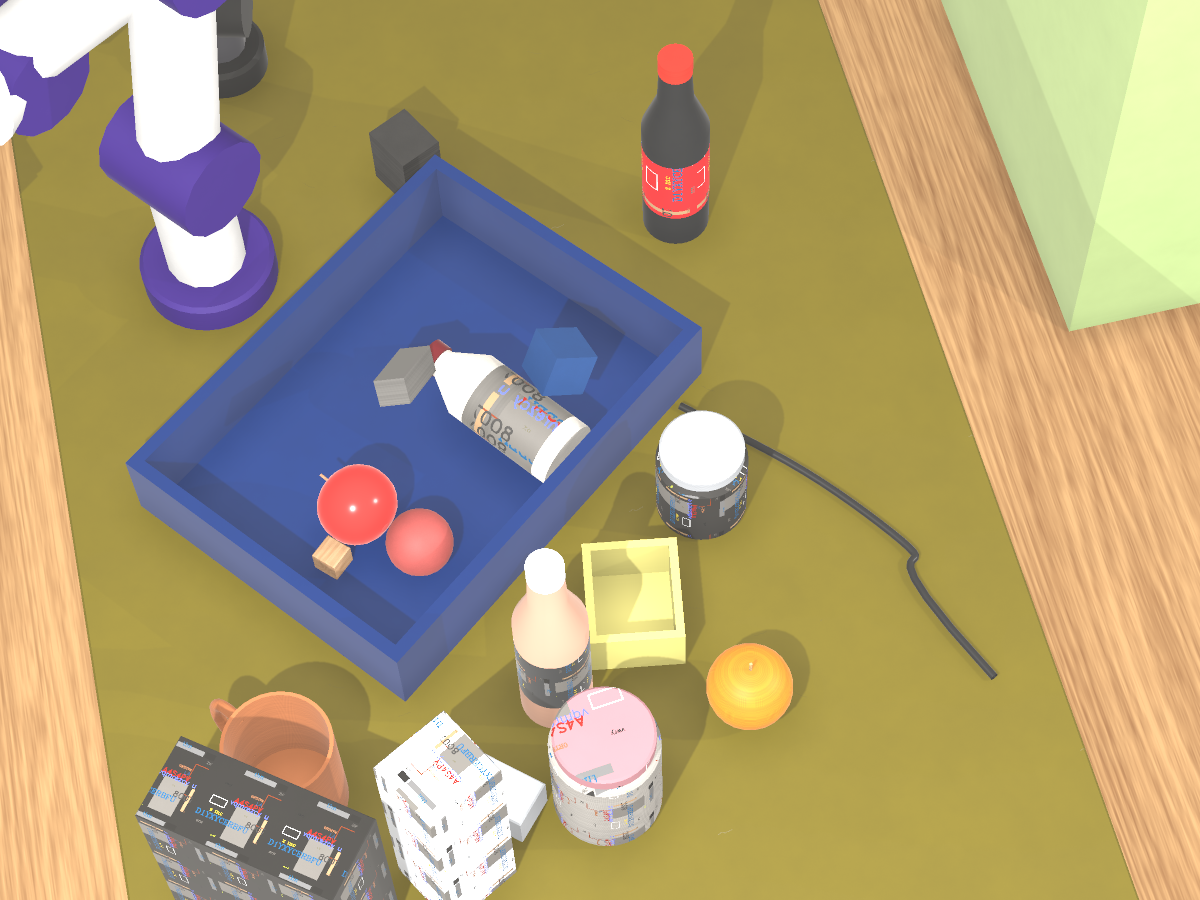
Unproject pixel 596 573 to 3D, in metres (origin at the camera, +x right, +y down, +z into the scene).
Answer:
(-0.003, 0.104, 2.212)

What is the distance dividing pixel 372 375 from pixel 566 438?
216mm

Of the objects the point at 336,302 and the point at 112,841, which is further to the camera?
the point at 112,841

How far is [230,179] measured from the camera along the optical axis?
221.3 cm

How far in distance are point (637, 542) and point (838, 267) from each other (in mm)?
358

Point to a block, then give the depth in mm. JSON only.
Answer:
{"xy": [401, 149], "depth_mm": 2366}

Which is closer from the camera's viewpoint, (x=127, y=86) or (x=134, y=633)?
(x=134, y=633)

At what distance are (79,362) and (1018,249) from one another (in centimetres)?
133.9

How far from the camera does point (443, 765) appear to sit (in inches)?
75.41

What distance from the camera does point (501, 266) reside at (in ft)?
7.795

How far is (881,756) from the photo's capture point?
213.3cm

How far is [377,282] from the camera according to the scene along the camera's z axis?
7.779ft

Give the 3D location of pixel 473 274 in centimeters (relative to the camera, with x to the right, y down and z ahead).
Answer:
(-11.4, -15.8, 237.3)

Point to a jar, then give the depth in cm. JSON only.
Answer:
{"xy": [606, 766], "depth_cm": 199.8}

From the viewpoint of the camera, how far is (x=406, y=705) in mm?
2166

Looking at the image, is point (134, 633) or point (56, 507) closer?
point (134, 633)

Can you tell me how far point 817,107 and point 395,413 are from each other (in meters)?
0.503

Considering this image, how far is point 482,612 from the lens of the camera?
2.200 meters

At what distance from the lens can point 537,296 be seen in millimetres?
2359
